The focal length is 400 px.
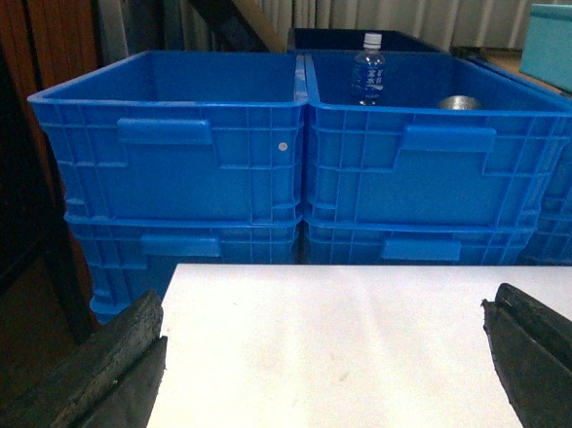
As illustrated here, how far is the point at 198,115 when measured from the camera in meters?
0.436

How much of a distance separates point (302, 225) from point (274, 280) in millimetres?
90

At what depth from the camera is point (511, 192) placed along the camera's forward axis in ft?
1.613

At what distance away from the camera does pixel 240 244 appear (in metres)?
0.530

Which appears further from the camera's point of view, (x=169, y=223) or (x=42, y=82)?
(x=42, y=82)

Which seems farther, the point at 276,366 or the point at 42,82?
the point at 42,82

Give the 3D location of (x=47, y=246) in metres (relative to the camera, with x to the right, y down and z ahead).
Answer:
(-0.573, 0.079, 0.950)

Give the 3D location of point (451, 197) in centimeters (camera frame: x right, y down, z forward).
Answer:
(21.1, -2.1, 49.6)

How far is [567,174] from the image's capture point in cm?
52.0

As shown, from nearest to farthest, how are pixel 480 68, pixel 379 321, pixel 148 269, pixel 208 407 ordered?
1. pixel 208 407
2. pixel 379 321
3. pixel 148 269
4. pixel 480 68

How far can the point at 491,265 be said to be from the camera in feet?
1.803

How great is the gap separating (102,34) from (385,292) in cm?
70.3

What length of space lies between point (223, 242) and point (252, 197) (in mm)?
78

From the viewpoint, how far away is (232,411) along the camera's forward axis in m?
0.343

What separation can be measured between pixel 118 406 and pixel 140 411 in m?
0.011

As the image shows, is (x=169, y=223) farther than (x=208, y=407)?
Yes

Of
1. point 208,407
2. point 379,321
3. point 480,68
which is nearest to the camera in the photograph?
point 208,407

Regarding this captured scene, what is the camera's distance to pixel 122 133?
444 mm

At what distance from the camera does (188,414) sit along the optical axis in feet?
1.119

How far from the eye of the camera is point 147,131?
1.443 feet

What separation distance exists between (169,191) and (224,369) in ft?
0.744

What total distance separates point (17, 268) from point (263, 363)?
72.5 centimetres

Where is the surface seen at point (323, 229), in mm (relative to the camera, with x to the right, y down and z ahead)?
(49, 20, 524)
